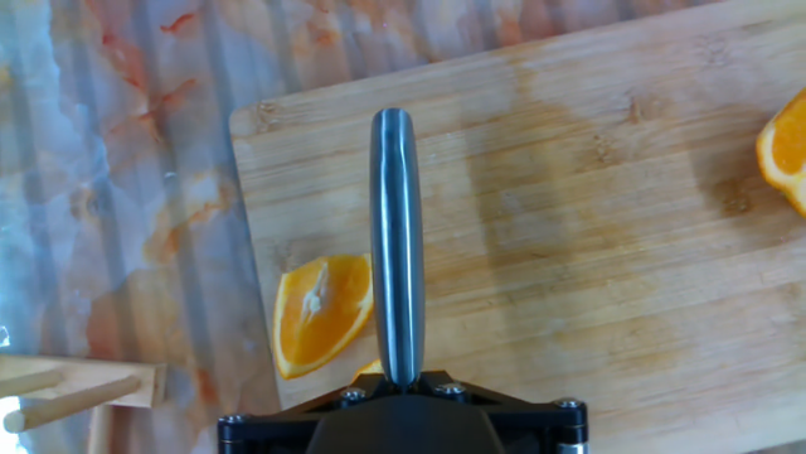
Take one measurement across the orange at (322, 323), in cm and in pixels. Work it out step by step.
Physical span ~ 5.3 cm
Endpoints: (318, 259), (325, 363)
Span in the image = sqrt((325 - 318)**2 + (363 - 259)**2) = 104 px
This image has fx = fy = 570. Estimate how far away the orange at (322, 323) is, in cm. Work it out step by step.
Distance from the camera = focal length * physical span / span in the image = 570 * 5.3 / 104 = 29.0 cm
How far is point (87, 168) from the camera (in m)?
0.332
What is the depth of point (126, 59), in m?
0.339
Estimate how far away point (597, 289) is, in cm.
30.3
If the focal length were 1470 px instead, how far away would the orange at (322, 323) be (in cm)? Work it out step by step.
Distance from the camera = focal length * physical span / span in the image = 1470 * 5.3 / 104 = 74.9 cm
